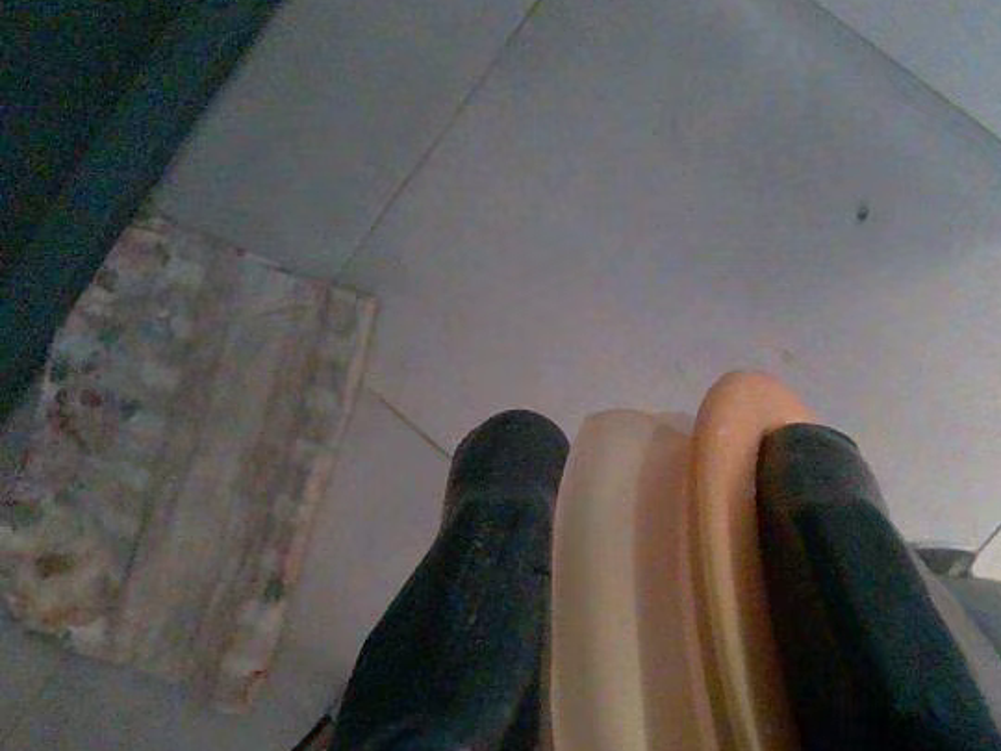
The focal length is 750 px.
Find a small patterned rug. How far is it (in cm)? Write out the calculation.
Location: (169, 434)
Opposite edges: (95, 657), (243, 251)
Size in pixels = √((243 - 95)² + (657 - 251)²) = 432 px
Real size ≈ 42.4 cm
Depth = focal length · real size / size in pixels = 750 · 42.4 / 432 = 73.6 cm
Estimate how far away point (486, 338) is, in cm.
67.8
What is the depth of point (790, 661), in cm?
6.9
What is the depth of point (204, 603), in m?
0.718
